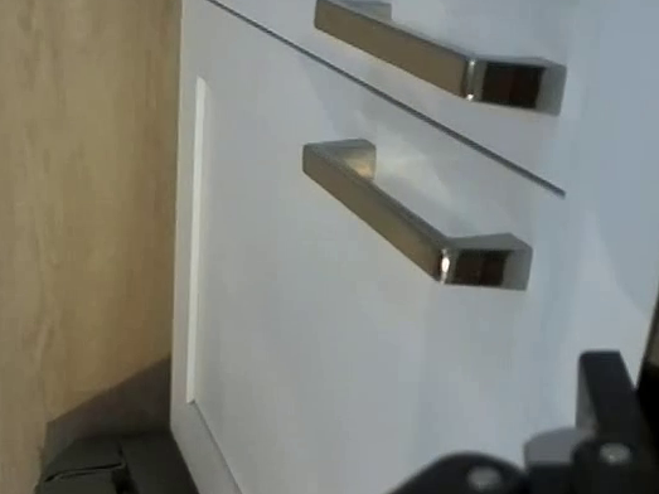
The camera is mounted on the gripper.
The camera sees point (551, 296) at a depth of 10.9 in.
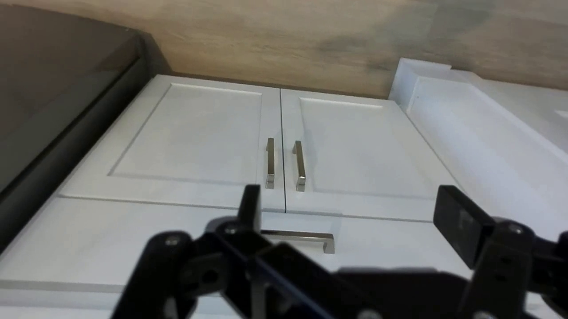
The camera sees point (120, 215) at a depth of 20.4 in.
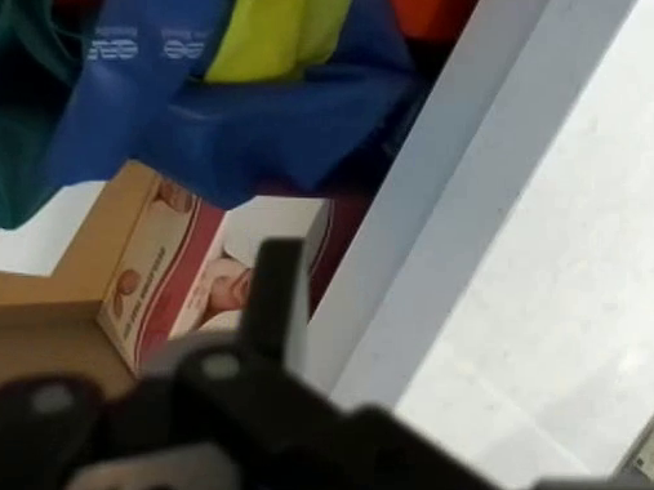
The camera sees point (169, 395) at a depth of 4.6 in.
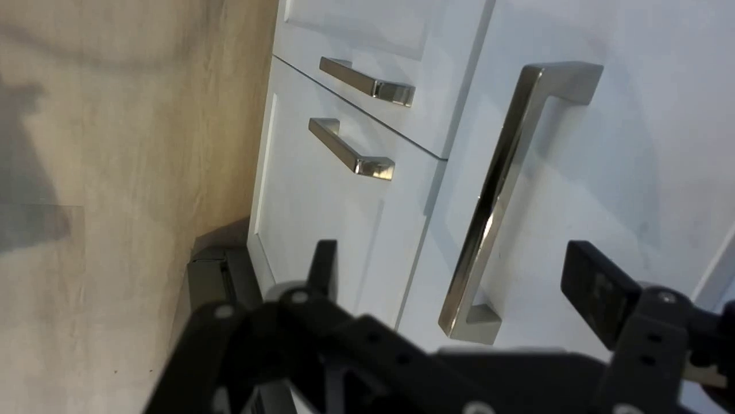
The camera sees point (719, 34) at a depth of 5.3 in.
